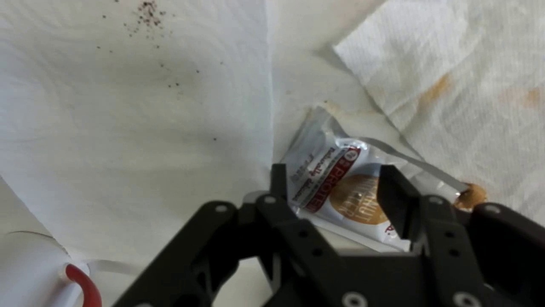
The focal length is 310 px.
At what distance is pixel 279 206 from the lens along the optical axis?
0.403ft

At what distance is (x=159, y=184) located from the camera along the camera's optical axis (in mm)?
201

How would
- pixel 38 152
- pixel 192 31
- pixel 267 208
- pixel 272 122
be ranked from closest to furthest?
pixel 267 208
pixel 192 31
pixel 272 122
pixel 38 152

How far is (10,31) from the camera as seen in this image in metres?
0.150

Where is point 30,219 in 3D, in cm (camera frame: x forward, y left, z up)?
(23.4, 18.3, -4.9)

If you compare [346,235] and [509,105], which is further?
[346,235]

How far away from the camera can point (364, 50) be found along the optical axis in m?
0.139

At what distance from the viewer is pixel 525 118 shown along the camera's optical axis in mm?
152

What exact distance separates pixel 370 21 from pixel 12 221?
0.284 meters

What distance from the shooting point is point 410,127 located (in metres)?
0.161

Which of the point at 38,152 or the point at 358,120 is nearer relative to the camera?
the point at 358,120

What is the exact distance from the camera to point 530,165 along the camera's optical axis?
0.548ft

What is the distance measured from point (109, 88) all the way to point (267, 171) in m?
0.096

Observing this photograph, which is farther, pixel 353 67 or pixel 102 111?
pixel 102 111

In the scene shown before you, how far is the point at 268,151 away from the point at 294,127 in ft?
0.072

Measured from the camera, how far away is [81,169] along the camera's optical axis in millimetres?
199

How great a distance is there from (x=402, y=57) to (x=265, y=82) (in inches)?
2.50

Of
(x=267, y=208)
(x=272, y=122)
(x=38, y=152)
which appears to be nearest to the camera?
(x=267, y=208)

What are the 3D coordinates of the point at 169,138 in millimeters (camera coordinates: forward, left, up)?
(179, 60, 9)

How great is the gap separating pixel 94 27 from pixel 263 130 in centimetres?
9.4

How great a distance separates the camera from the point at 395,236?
19.0 cm

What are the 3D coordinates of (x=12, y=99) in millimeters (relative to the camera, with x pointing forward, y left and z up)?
(173, 145, 30)

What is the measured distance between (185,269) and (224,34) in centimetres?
10.2
